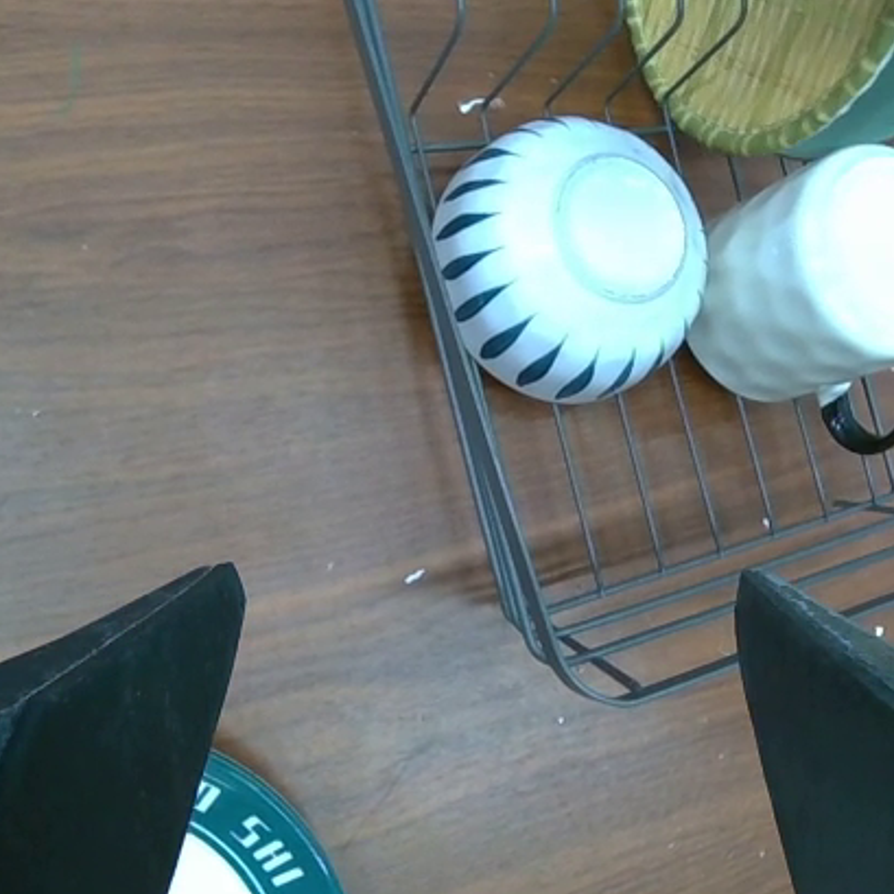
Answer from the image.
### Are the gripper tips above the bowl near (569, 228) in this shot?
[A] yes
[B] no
B

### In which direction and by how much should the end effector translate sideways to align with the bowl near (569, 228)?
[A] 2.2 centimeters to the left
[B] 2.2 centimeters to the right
B

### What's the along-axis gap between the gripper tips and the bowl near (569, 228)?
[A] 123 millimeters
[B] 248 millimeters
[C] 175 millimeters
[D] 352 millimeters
C

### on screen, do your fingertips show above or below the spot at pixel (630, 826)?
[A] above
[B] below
A

